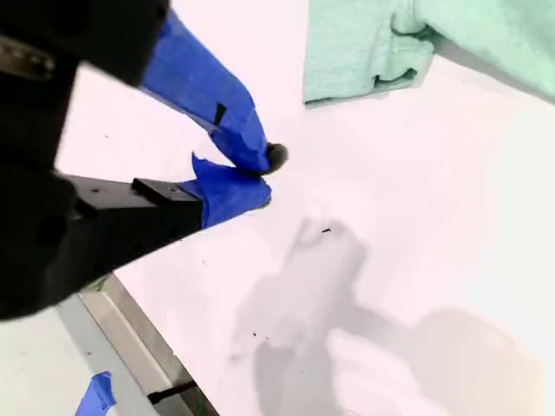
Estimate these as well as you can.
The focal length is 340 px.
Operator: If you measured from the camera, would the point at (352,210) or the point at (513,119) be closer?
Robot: The point at (513,119)
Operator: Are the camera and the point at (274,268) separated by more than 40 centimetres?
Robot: No
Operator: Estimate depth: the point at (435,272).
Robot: 15.0 centimetres
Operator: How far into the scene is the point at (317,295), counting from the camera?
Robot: 18.5 centimetres
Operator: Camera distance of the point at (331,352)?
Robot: 17.8 centimetres
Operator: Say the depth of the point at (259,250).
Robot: 20.9 centimetres
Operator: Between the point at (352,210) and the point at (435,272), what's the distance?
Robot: 4.9 centimetres
